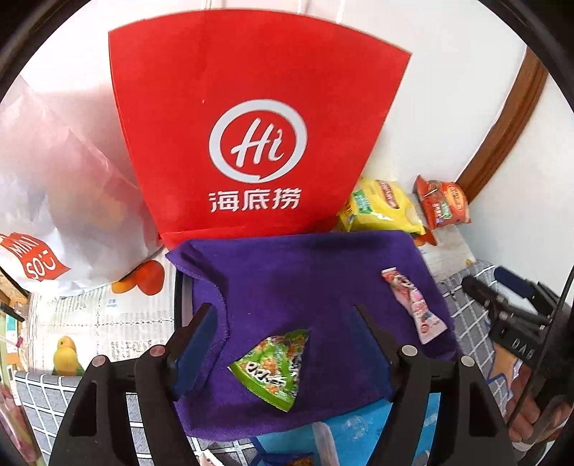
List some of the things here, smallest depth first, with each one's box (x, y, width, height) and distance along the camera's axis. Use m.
1. red paper bag: [109, 10, 301, 238]; 0.149 m
2. green snack packet: [229, 329, 80, 83]; 0.178 m
3. pink snack packet: [381, 267, 66, 77]; 0.227 m
4. purple cloth: [167, 231, 290, 210]; 0.257 m
5. yellow snack bag: [339, 178, 86, 57]; 0.317 m
6. red snack bag: [414, 175, 57, 55]; 0.379 m

